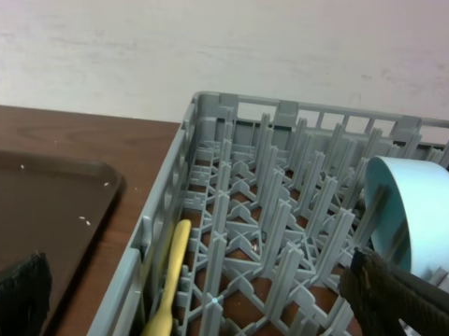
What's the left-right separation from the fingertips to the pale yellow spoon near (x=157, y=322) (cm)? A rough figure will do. 3 cm left
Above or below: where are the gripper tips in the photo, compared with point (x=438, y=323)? above
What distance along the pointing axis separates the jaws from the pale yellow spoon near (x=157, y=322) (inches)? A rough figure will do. 3 in
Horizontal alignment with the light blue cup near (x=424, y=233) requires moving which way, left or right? right
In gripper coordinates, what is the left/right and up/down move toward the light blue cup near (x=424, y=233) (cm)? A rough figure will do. 17 cm right, 6 cm down
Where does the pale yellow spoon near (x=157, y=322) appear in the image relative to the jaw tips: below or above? below
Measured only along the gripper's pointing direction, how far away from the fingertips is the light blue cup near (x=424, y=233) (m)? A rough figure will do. 0.11 m
